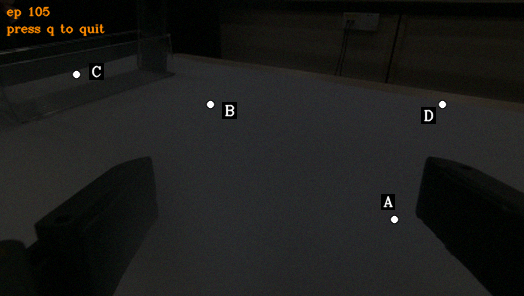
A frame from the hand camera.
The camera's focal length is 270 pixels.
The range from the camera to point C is 37 centimeters.
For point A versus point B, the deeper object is point B.
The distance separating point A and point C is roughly 42 centimeters.
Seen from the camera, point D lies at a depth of 36 centimeters.
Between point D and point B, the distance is 31 centimeters.
